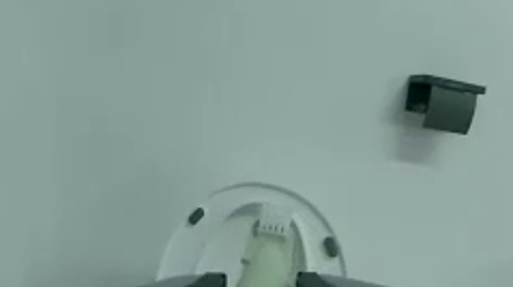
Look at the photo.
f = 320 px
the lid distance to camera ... 58.7 centimetres
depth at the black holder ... 72.4 centimetres
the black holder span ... 18.6 centimetres
